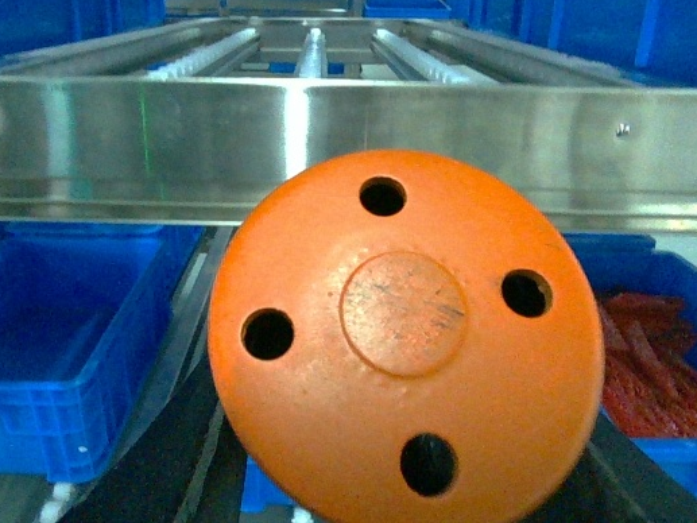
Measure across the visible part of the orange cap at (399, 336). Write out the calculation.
True size ≈ 4.7 cm
Opposite edges: (209, 336), (600, 336)
Size in the image = 600 - 209 = 391 px
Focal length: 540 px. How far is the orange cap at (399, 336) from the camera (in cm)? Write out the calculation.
Distance from the camera = focal length × true size / size in the image = 540 × 4.7 / 391 = 6.5 cm
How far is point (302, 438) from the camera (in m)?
0.06
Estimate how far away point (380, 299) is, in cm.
6.5
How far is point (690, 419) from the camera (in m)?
0.75
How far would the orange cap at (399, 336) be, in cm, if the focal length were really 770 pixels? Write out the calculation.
Distance from the camera = focal length × true size / size in the image = 770 × 4.7 / 391 = 9.3 cm
